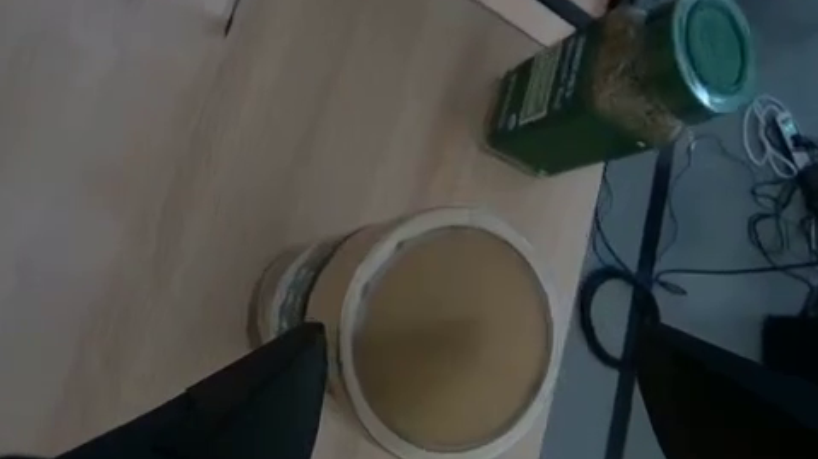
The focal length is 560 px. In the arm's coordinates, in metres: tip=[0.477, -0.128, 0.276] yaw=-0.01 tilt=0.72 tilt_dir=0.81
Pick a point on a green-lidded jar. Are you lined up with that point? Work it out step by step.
Green-lidded jar: pixel (600, 101)
Where the gripper would land if lowered vertically: (435, 338)
Offset right in the image: about 0.083 m
Offset up in the image: about 0.083 m
Image right, in the arm's axes = (cos(yaw), sin(yaw)) = (cos(-0.01), sin(-0.01)) = (1.000, -0.010)
Image up, in the arm's axes = (-sin(yaw), cos(yaw)) = (0.010, 1.000)
Move = offset right * image right + offset up * image up = 0.083 * (1.000, -0.010) + 0.083 * (0.010, 1.000) = (0.084, 0.082) m
New position = tip + move = (0.477, -0.128) + (0.084, 0.082) = (0.561, -0.046) m
Distance to move = sqrt(0.084^2 + 0.082^2) = 0.117 m
Lined up (within 0.02 m)? 0.117 >= 0.02, so no
